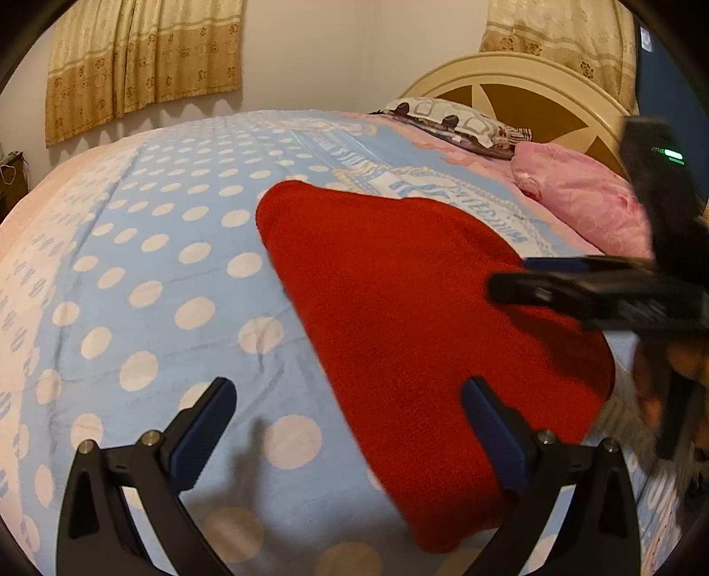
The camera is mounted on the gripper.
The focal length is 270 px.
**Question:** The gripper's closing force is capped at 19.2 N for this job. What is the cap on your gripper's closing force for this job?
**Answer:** My gripper's closing force is capped at 19.2 N.

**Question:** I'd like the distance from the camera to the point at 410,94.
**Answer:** About 49.8 in.

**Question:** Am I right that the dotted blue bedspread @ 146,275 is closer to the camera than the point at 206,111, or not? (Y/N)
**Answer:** Y.

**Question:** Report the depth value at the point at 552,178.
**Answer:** About 17.1 in.

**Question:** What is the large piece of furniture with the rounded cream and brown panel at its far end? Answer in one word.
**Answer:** Bed

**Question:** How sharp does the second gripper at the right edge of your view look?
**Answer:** Somewhat blurry

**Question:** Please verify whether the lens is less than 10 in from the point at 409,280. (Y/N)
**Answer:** Y.

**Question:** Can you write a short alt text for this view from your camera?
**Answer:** A gripper holds a red fabric item above a blue bedspread with pale dots, with curtains and pillows in the background.

